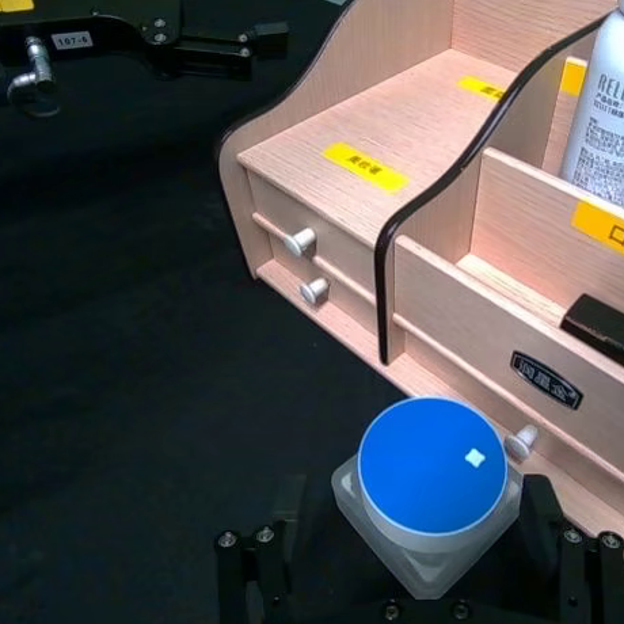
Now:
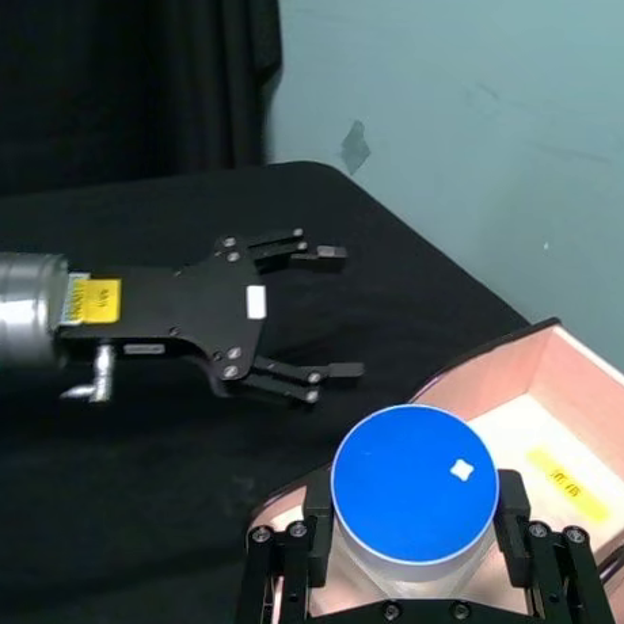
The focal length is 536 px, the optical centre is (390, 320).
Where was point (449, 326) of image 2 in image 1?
hidden
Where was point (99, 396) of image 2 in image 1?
[42, 77]
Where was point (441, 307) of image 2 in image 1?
hidden
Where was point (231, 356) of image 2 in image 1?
[158, 25]
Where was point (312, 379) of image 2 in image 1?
[241, 39]
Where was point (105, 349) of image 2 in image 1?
[33, 40]
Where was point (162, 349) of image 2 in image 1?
[89, 40]
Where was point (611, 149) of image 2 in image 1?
out of view
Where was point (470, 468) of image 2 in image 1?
moved
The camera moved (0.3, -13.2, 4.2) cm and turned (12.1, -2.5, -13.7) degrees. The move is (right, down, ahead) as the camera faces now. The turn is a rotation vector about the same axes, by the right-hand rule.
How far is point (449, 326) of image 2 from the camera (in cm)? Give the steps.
Same point in image 1: hidden, so can't triangulate
Estimated depth: about 51.6 cm
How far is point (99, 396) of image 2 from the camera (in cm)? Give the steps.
Same point in image 1: (42, 77)
Lens distortion: small
Without the rotation = (42, 77) rotated by (-12.1, 2.5, 13.7) degrees = (147, 143)
Disparity in y = 143 - 396 = -253 px
Pixels from centre = 143 - 320 = -177 px
Depth = (focal length * move down - pixels from centre * move ahead) / disparity = (536 * (-13.2) - (-177) * 4.2) / (-253) = (-7075.2 - (-743.4)) / (-253) = -6331.8 / (-253) = 25.0 cm
